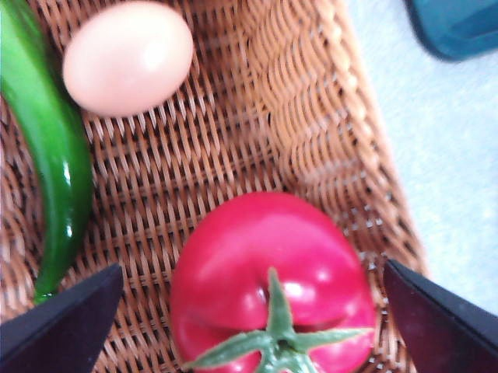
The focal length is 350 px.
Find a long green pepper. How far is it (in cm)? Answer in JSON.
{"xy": [54, 155], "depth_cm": 15.8}
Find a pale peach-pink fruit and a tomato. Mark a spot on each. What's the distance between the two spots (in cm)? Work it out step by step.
Pale peach-pink fruit: at (128, 59), depth ~ 15.5 cm
Tomato: at (268, 284), depth ~ 11.7 cm
Gap in the image plane ~ 10.6 cm
Depth gap = 15.5 - 11.7 = 3.8 cm
Total distance = sqrt(gap in the image plane**2 + depth gap**2) = sqrt(10.6**2 + 3.8**2) = 11.3 cm
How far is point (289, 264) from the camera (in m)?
0.12
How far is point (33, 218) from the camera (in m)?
0.18
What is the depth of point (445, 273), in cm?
20.5
